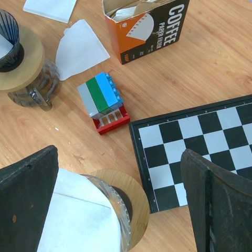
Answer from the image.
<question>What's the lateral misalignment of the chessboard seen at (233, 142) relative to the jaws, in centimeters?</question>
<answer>18.8 cm to the right</answer>
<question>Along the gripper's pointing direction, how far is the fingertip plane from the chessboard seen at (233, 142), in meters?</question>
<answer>0.144 m</answer>
